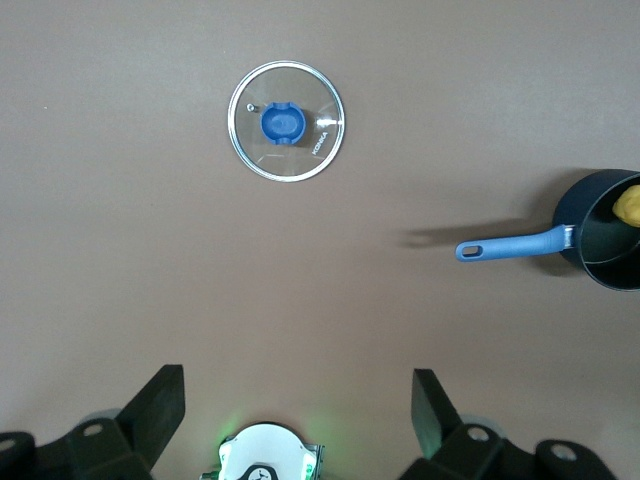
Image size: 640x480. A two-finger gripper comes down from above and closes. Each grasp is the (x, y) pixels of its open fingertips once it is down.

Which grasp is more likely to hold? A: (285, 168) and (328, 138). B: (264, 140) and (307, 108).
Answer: B

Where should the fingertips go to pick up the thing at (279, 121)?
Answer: [[257, 123], [313, 124]]

